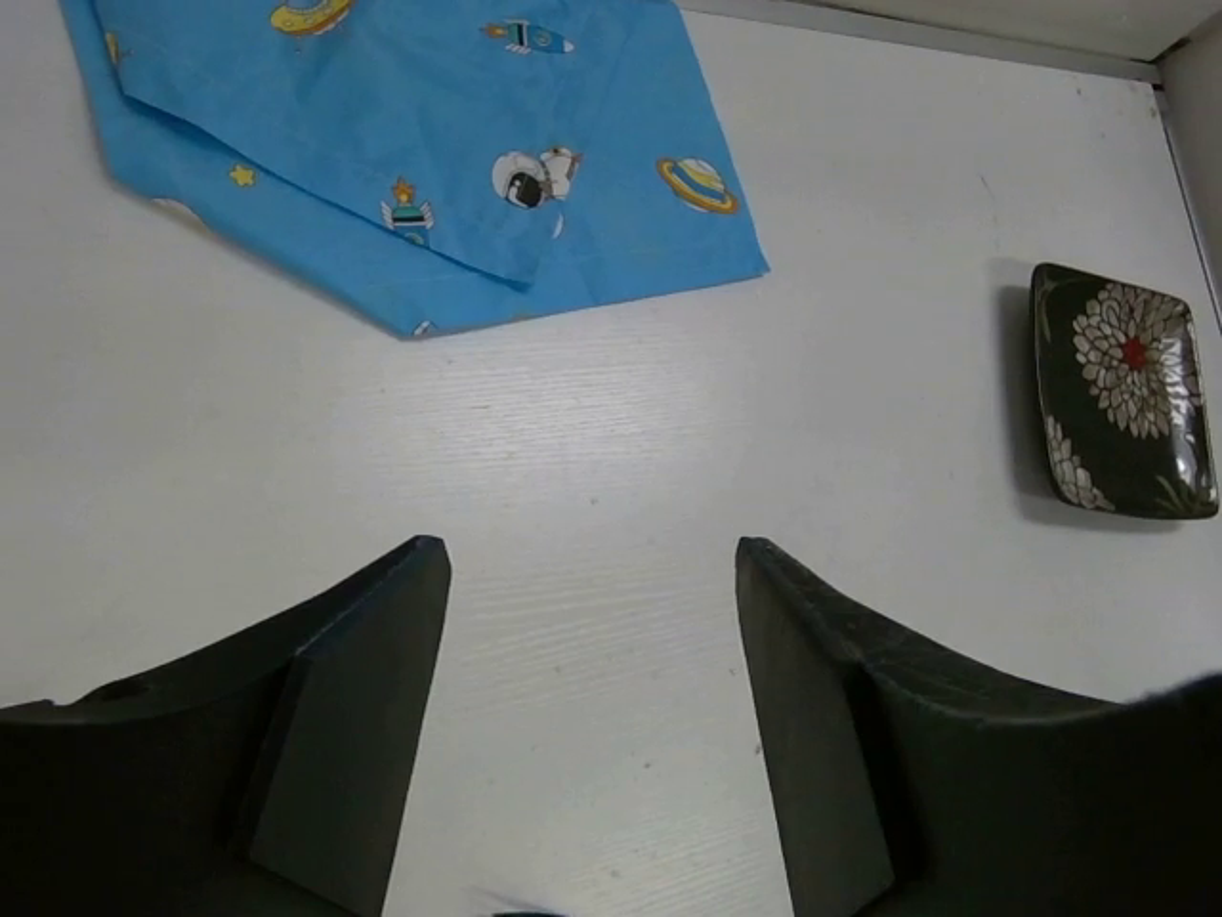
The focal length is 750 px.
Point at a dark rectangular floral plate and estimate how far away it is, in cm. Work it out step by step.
Pixel: (1127, 392)
Endpoints: (1104, 277), (1137, 517)
Apparent size = sqrt((1137 - 1104)**2 + (517 - 277)**2) = 242 px
True size ~ 19.4 cm
Depth = focal length * true size / apparent size = 750 * 19.4 / 242 = 60.1 cm
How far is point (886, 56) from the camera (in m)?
0.58
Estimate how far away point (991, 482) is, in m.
0.54
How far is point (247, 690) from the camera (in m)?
0.07
